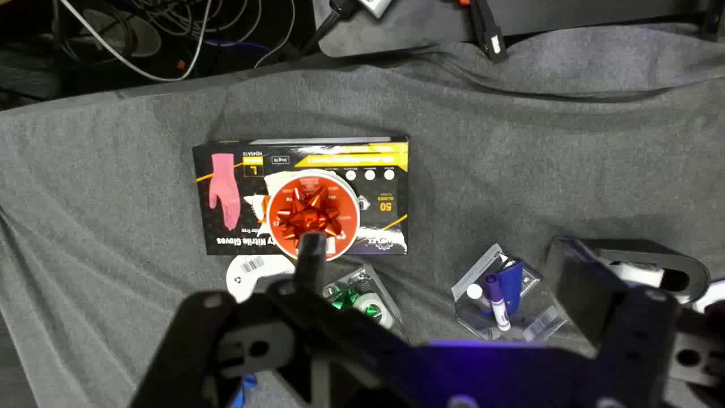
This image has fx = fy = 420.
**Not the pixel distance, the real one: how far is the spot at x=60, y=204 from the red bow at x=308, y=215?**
363 mm

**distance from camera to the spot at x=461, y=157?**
499 mm

